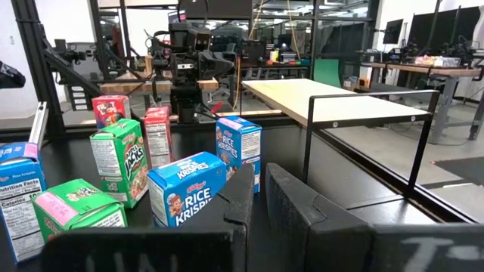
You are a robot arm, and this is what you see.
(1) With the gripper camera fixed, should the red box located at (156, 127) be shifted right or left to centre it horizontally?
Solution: right
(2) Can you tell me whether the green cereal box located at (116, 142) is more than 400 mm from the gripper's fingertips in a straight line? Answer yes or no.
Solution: no
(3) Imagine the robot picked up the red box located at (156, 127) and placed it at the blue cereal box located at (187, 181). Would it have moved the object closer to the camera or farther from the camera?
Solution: closer
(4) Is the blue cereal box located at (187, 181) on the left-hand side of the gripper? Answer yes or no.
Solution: yes
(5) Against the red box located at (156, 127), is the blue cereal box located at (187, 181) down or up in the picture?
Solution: down
